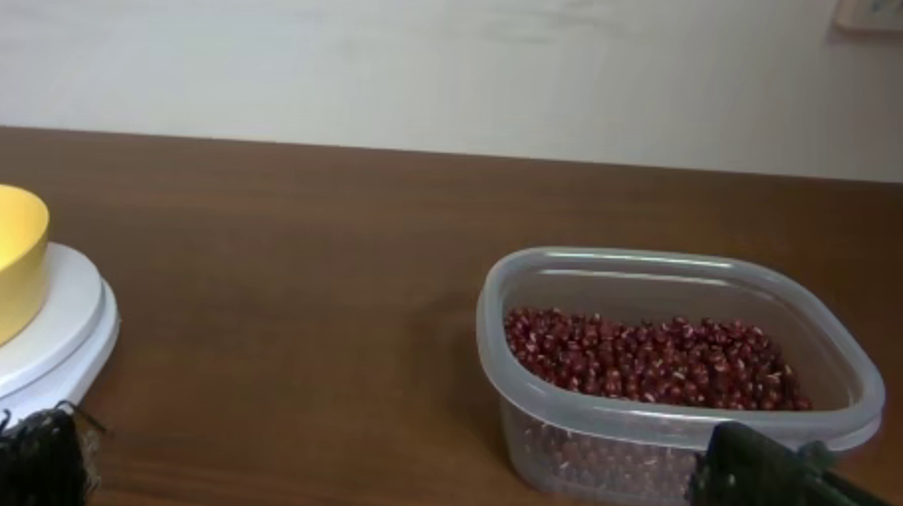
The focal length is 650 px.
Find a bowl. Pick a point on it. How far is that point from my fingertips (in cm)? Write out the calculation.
Where the fingertips would meet: pixel (395, 450), depth ≈ 9.5 cm
Bowl: pixel (598, 449), depth ≈ 25.7 cm
Forward = object depth - fingertip depth = 25.7 - 9.5 = 16.2 cm
Right of the fingertips ≈ 8.1 cm
Down from the fingertips ≈ 5.9 cm
Total distance = √(forward² + right² + down²) = √(16.2² + 8.1² + 5.9²) = 19.0 cm
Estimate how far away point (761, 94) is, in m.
0.58
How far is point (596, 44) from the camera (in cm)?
56.8
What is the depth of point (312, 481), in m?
0.29
